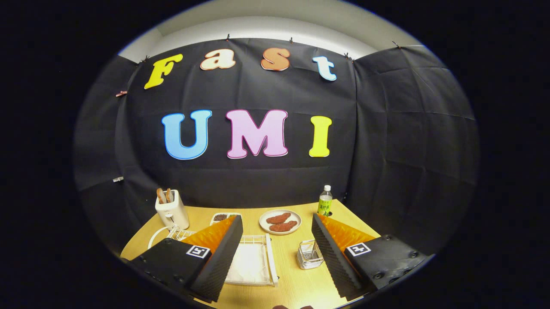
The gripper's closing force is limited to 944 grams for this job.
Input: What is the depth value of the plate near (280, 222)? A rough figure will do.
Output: 610mm
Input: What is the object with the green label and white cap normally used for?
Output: It is a bottle, normally used for holding a drink.
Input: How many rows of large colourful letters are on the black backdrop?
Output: There are two rows of letters.
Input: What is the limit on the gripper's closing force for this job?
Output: 944 grams
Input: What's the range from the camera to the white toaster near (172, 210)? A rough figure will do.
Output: 425mm
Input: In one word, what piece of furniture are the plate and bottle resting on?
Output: Table
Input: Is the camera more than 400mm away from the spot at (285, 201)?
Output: Yes
